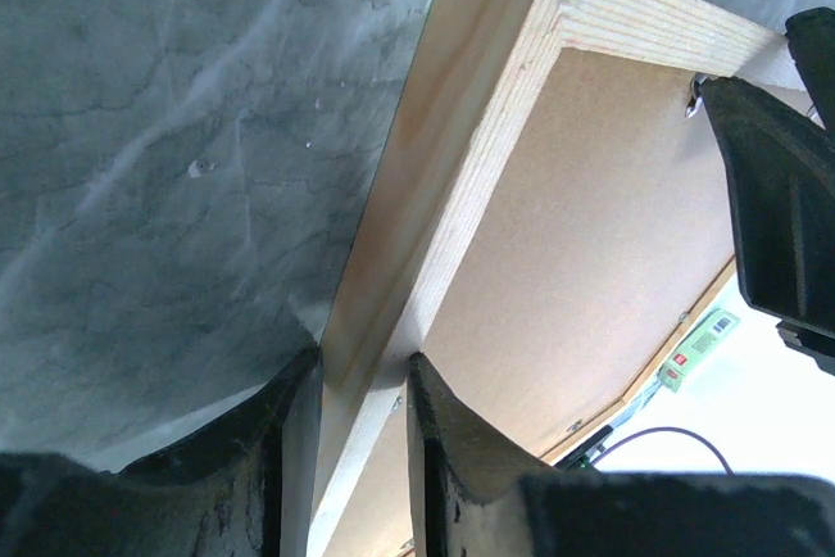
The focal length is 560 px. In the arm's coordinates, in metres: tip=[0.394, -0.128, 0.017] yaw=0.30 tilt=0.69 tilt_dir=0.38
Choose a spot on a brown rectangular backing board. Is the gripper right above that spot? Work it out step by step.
Brown rectangular backing board: pixel (600, 250)
Where the gripper would land: (363, 361)
Gap right in the image ≈ 0.115 m
Gap up in the image ≈ -0.025 m, after correcting for the viewing angle (in raw pixels, the point is above the landing spot)
Image right, in the arm's axes = (cos(yaw), sin(yaw)) = (cos(0.30), sin(0.30)) = (0.955, 0.296)
Image up, in the arm's axes = (-sin(yaw), cos(yaw)) = (-0.296, 0.955)
Move = gap right × image right + gap up × image up = 0.115 × (0.955, 0.296) + (-0.025) × (-0.296, 0.955) = (0.117, 0.010) m
Goal = tip + move = (0.394, -0.128) + (0.117, 0.010) = (0.511, -0.118) m
Length of the move = √(0.117² + 0.010²) = 0.117 m
Lined up (within 0.02 m)? 0.117 ≥ 0.02, so no
